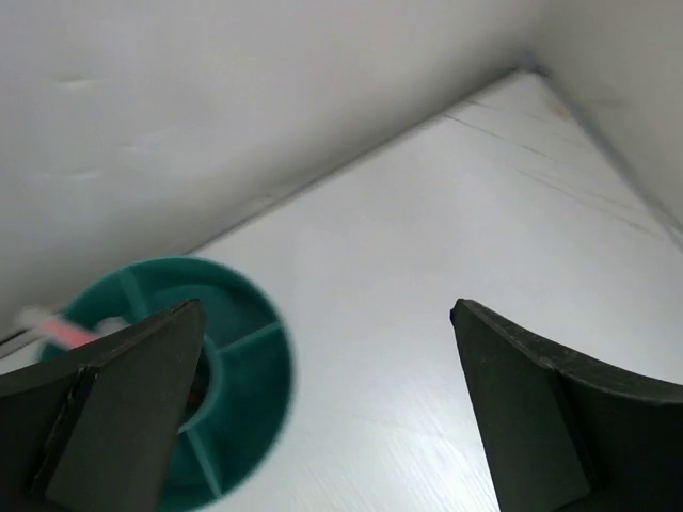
### distance from camera to point 320,109?
approximately 376mm

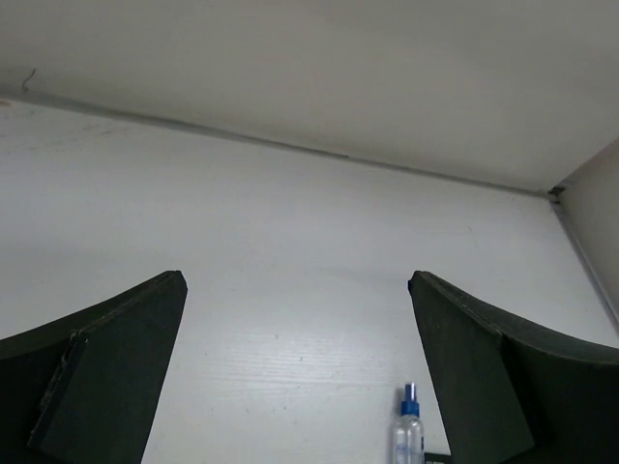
### distance from camera to point 85,208?
approximately 486mm

